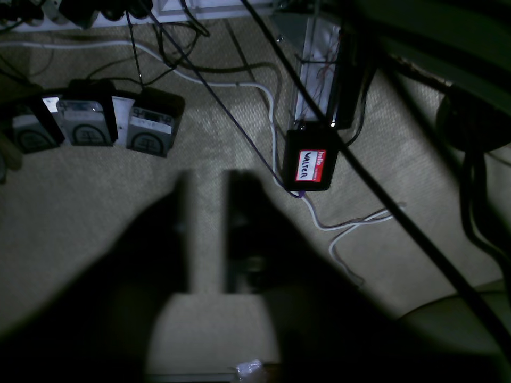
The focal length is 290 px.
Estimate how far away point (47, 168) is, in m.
0.67
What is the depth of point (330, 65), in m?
0.47
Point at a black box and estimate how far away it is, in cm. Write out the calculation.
Location: (311, 160)
Edge pixels: (283, 158), (336, 158)
Span in the image = 336 − 283 = 53 px
Actual span ≈ 10.2 cm
Depth = focal length × actual span ÷ span in the image = 290 × 10.2 ÷ 53 = 55.8 cm
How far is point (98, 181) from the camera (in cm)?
69.1
